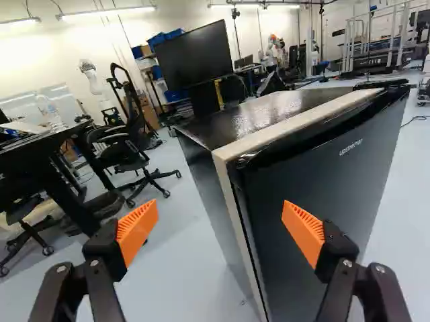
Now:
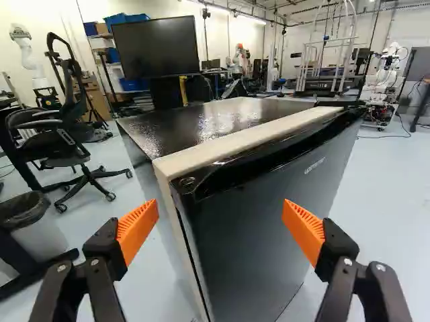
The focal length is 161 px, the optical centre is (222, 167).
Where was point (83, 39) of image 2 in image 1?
[133, 63]
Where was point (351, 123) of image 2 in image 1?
[392, 103]
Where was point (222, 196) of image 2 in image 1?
[265, 172]
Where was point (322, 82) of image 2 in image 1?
[374, 57]
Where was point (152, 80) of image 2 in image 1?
[191, 88]
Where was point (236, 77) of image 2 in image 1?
[270, 70]
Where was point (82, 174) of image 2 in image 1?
[143, 176]
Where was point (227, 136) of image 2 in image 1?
[265, 129]
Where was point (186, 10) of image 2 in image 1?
[216, 15]
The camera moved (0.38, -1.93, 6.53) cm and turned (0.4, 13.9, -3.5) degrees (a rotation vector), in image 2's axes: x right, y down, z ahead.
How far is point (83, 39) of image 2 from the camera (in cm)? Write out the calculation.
Match in image 1: (133, 63)
Lens distortion: too large to triangulate
Estimated depth ~ 343.1 cm
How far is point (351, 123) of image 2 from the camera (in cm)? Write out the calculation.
Match in image 1: (392, 103)
Lens distortion: too large to triangulate
Estimated depth ~ 32.7 cm
